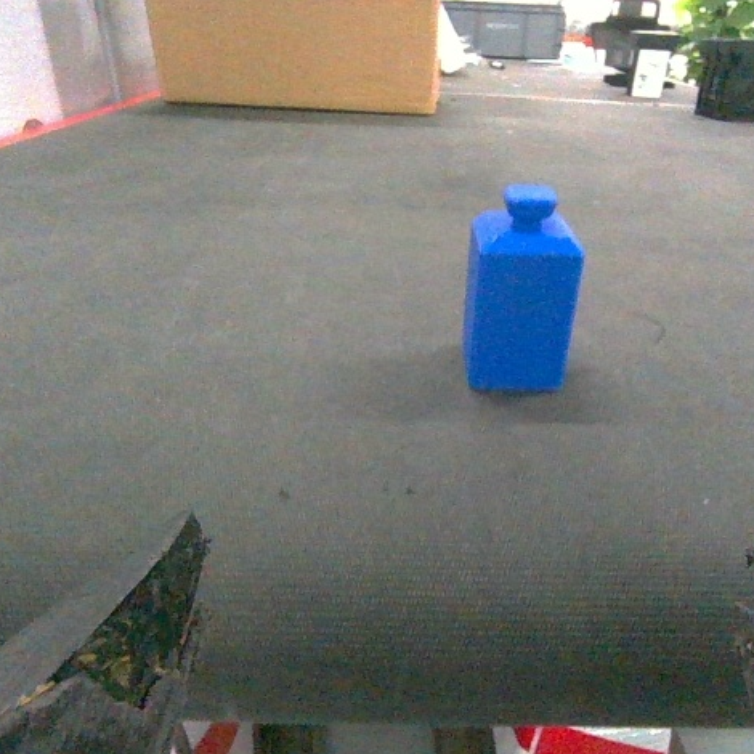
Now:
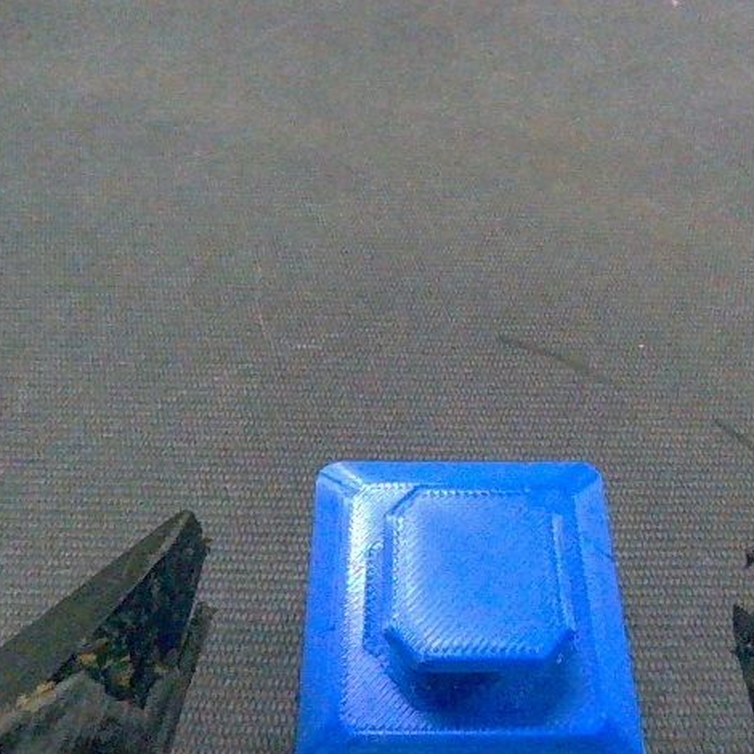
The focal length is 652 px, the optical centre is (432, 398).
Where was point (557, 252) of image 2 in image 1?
hidden
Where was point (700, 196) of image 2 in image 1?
[625, 250]
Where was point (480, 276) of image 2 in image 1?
hidden
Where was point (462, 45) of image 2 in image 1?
[495, 207]
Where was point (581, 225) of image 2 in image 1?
hidden
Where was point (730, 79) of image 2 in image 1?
[639, 220]
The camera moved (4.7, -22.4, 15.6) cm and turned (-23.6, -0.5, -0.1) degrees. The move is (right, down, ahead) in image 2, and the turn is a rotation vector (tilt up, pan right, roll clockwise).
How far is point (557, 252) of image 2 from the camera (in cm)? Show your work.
Same point in image 1: hidden, so can't triangulate
Estimated depth ~ 22.8 cm
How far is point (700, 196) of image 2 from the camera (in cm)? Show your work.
Same point in image 1: (625, 250)
Lens distortion: small
Without the rotation = (625, 250) rotated by (23.6, 0.5, 0.1) degrees = (673, -83)
Shift in y = -83 - 196 = -279 px
Pixels from centre = -83 - 398 = -481 px
Depth = (focal length * move down - pixels from centre * move ahead) / shift = (652 * (-22.4) - (-481) * 15.6) / (-279) = (-14604.8 - (-7503.6)) / (-279) = -7101.2 / (-279) = 25.5 cm
